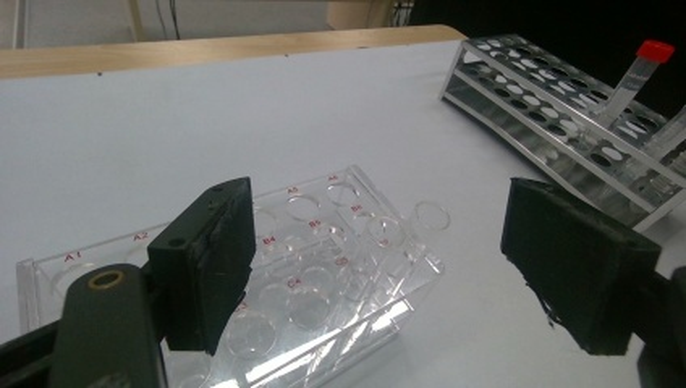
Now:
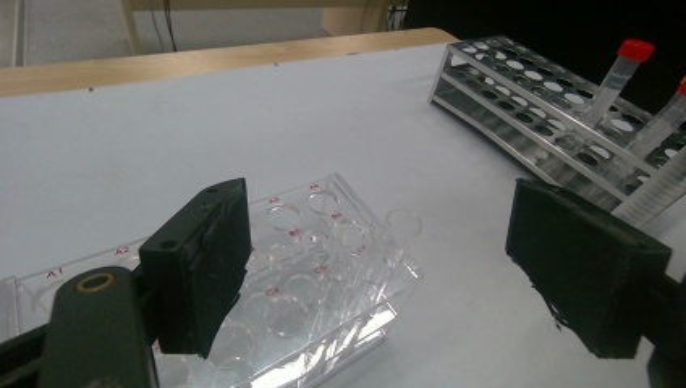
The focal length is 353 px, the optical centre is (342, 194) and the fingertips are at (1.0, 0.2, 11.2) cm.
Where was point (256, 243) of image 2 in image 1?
[275, 233]
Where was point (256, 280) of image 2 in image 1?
[272, 271]
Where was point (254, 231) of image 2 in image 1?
[267, 226]
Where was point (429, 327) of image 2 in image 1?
[443, 323]
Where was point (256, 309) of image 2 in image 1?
[274, 300]
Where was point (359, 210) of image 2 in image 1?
[379, 203]
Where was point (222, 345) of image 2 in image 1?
[239, 335]
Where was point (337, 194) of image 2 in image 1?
[356, 186]
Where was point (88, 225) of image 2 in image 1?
[99, 211]
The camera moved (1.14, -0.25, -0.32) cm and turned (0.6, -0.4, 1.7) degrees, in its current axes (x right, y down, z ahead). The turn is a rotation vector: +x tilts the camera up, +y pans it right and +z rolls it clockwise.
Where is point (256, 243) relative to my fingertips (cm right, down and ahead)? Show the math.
Same point in image 1: (275, 233)
Lens distortion: small
Corrected for the turn = (275, 233) rotated by (-0.6, 0.4, -1.7) degrees = (279, 239)
Shift in x = 279 - 256 = 23 px
Pixels from centre = 279 - 342 = -63 px
Depth = (focal length * move right - pixels from centre * move ahead) / shift = (353 * 1.14 - (-63) * (-0.32)) / 23 = (402.42 - 20.16) / 23 = 382.26 / 23 = 16.6 cm
Right of the camera = (x - centre x) * depth / focal length = (256 - 342) * 16.6 / 353 = -4.0 cm
Down from the camera = (y - centre y) * depth / focal length = (243 - 194) * 16.6 / 353 = 2.3 cm
From the fingertips = (right, down, depth) - fingertips = (-4.0, 2.3, 16.6) - (1.0, 0.2, 11.2) = (-5.0, 2.1, 5.4) cm
Would closing now pinch that exact spot? no
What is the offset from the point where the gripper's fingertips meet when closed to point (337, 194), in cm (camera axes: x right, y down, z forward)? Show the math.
Same point in image 1: (356, 186)
Lens distortion: small
Corrected for the turn = (356, 186) rotated by (-0.6, 0.4, -1.7) degrees = (358, 189)
Shift in x = 358 - 337 = 21 px
Pixels from centre = 358 - 342 = 16 px
Depth = (focal length * move right - pixels from centre * move ahead) / shift = (353 * 1.14 - 16 * (-0.32)) / 21 = (402.42 - (-5.12)) / 21 = 407.54 / 21 = 19.4 cm
Right of the camera = (x - centre x) * depth / focal length = (337 - 342) * 19.4 / 353 = -0.3 cm
Down from the camera = (y - centre y) * depth / focal length = (194 - 194) * 19.4 / 353 = 0.0 cm
From the fingertips = (right, down, depth) - fingertips = (-0.3, 0.0, 19.4) - (1.0, 0.2, 11.2) = (-1.3, -0.2, 8.2) cm
Would closing now pinch that exact spot? no
